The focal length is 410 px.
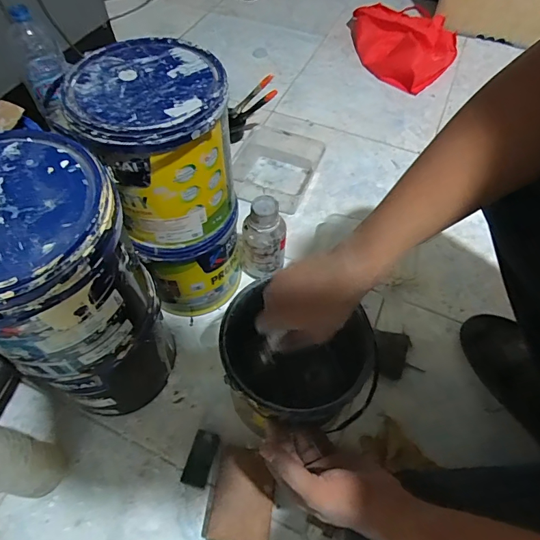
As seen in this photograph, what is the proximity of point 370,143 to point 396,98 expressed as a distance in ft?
0.702

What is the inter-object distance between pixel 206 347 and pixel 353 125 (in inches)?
26.61

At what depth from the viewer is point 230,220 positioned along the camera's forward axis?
0.595m

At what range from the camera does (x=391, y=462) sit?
22.91 inches

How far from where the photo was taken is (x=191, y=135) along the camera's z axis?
1.336ft

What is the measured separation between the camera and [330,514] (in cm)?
40.3

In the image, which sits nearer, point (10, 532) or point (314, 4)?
point (10, 532)

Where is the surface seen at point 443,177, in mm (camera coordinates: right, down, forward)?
(150, -81, 352)

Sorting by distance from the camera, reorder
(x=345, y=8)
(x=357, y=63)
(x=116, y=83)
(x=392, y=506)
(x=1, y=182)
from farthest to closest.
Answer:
1. (x=345, y=8)
2. (x=357, y=63)
3. (x=116, y=83)
4. (x=392, y=506)
5. (x=1, y=182)

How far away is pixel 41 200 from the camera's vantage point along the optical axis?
0.339 metres

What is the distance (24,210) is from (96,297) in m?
0.098

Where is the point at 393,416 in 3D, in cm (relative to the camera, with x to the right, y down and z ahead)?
(18.7, 22.1, 64.0)

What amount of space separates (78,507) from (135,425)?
0.119 metres

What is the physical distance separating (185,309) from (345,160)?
0.513 m

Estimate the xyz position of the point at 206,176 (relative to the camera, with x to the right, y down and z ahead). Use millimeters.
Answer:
(-77, -112, 482)

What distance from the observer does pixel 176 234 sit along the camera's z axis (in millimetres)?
537

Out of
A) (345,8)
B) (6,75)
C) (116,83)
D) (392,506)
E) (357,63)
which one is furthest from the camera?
(345,8)

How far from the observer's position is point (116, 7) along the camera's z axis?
1.315 m

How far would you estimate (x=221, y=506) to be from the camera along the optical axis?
0.552m

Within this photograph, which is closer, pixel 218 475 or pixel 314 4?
pixel 218 475

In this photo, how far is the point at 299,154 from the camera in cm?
92.7

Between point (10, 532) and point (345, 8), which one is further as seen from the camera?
point (345, 8)

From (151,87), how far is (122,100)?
1.46 inches
